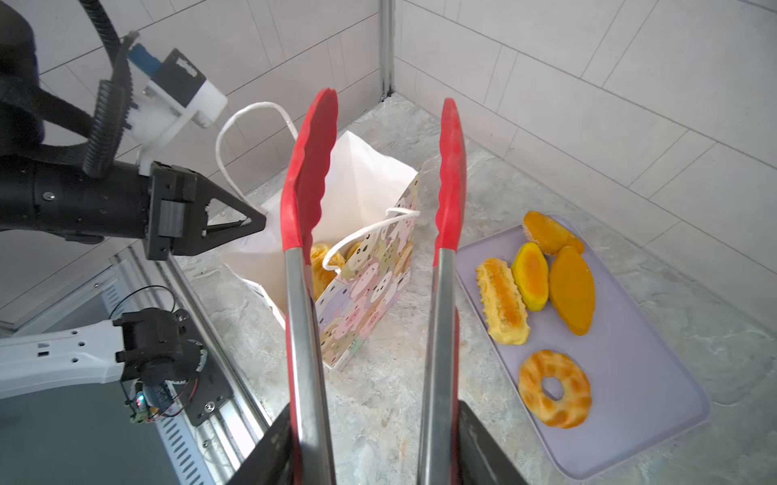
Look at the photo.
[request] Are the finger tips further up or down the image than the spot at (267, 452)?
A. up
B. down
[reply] A. up
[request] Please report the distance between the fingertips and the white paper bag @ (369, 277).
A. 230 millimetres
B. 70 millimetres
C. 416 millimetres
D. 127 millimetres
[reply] A. 230 millimetres
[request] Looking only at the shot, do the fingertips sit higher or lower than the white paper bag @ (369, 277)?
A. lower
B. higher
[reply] A. lower
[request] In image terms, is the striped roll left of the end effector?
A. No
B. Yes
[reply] A. No
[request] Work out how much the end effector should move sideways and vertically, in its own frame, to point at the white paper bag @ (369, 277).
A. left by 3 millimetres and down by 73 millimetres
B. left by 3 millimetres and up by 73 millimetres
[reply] A. left by 3 millimetres and down by 73 millimetres
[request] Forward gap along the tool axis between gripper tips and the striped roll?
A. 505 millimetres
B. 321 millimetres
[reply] B. 321 millimetres
